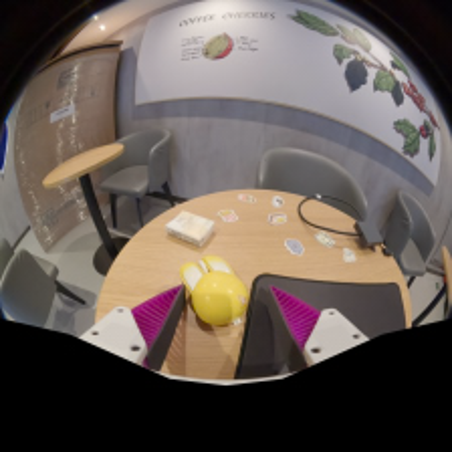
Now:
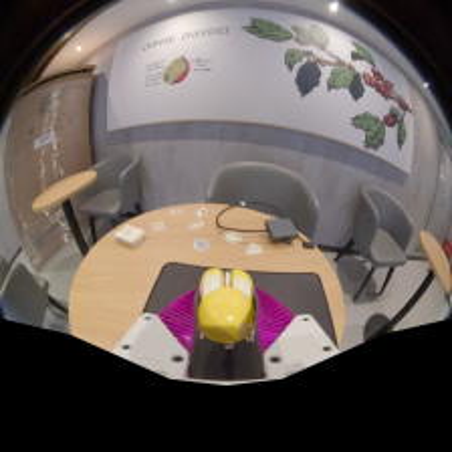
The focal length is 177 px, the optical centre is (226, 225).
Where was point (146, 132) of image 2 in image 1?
[180, 107]
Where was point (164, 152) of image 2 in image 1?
[200, 130]
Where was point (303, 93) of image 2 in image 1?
[352, 89]
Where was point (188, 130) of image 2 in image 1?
[229, 108]
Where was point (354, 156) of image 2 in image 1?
[393, 159]
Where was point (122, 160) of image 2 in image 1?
[150, 136]
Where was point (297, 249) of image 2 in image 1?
[380, 256]
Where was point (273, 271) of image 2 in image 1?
[371, 283]
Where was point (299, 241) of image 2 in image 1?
[379, 247]
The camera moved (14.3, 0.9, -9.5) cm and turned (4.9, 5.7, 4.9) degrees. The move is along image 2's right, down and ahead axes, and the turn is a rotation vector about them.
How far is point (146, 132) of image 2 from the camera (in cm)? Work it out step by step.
Same point in image 1: (180, 107)
Lens distortion: too large to triangulate
Depth ≈ 127.1 cm
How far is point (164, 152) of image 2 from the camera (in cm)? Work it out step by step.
Same point in image 1: (200, 130)
Lens distortion: too large to triangulate
Depth ≈ 135.6 cm
